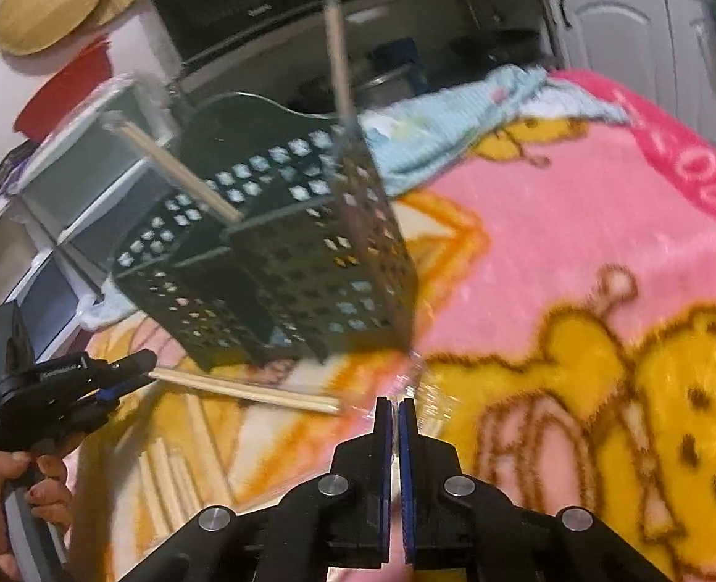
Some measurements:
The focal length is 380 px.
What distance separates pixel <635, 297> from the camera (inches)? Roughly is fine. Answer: 7 in.
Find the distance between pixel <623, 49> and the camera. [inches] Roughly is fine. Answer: I'd estimate 31 in.
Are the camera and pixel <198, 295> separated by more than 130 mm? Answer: Yes.
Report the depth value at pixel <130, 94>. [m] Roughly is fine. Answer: Looks like 0.59 m.
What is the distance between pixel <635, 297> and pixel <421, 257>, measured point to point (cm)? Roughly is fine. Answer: Somewhere around 15 cm.
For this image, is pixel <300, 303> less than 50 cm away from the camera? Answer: Yes.
